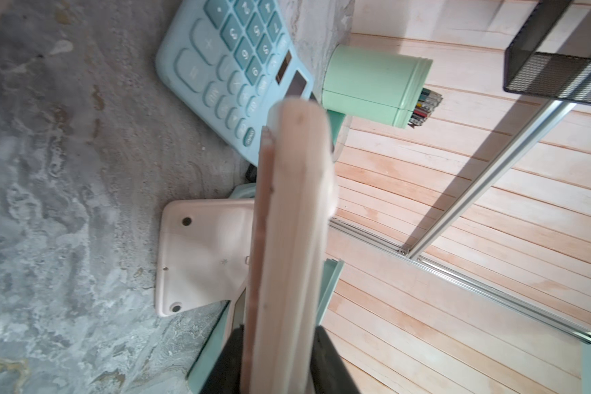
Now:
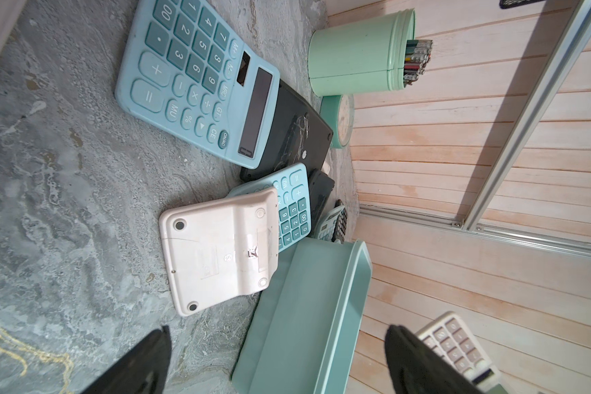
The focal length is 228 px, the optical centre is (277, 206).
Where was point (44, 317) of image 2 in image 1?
[9, 315]
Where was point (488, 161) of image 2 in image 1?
[442, 206]
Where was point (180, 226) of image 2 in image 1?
[187, 222]
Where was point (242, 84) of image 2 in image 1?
[278, 83]
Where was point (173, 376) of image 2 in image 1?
[135, 378]
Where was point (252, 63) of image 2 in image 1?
[292, 64]
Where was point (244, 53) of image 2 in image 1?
[288, 51]
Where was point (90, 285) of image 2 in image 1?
[73, 278]
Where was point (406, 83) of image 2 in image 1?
[409, 125]
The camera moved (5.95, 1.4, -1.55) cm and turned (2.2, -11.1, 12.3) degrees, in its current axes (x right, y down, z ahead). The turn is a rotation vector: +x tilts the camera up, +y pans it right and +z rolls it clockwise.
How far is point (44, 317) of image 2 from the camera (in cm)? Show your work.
Match in image 1: (9, 315)
Lens distortion: small, but non-square pixels can throw off triangulation
Depth: about 15.9 cm
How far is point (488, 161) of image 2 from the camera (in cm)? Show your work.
Match in image 1: (442, 206)
Lens distortion: small
With the camera's turn undone = (442, 206) rotated by (-2.2, 11.1, -12.3) degrees = (517, 169)
Shift in x = 517 - 488 = 29 px
Pixels from centre = 517 - 277 = 240 px
Depth = (focal length * move right - pixels from centre * move ahead) / shift = (228 * 5.95 - 240 * (-1.55)) / 29 = (1356.6 - (-372)) / 29 = 1728.6 / 29 = 59.6 cm
